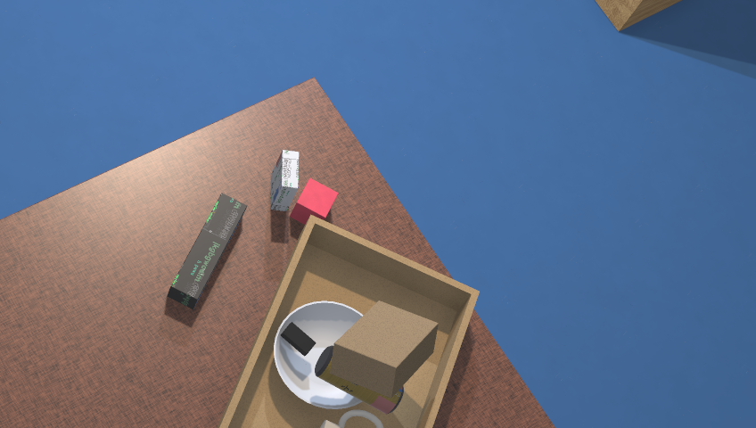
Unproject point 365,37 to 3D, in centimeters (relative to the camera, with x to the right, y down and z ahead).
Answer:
(-3.3, -44.9, 385.4)

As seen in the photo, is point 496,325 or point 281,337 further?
point 496,325

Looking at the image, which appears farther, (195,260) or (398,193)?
(398,193)

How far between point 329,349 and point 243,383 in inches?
5.47

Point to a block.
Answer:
(298, 339)

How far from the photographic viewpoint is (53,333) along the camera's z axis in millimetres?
2306

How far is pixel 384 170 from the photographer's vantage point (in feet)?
12.128

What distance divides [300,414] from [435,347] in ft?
0.852

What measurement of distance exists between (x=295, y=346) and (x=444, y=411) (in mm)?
268

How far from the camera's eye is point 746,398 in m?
3.698

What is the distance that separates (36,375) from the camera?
2270 millimetres

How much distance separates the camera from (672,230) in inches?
151.79

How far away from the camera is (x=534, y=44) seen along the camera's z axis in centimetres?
399.4

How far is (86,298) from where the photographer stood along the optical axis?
2346 millimetres

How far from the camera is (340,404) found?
7.713 ft

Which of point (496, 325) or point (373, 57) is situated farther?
point (373, 57)

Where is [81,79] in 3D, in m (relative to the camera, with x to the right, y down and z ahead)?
(-0.697, -0.316, 3.576)

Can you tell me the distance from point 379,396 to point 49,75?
1585 millimetres
